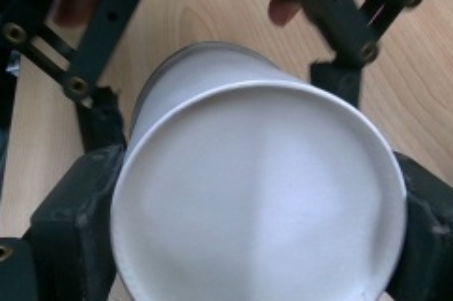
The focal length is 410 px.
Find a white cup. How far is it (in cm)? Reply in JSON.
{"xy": [259, 206], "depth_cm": 7.9}
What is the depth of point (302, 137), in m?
0.08
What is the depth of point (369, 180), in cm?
8.0
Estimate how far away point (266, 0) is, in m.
0.29
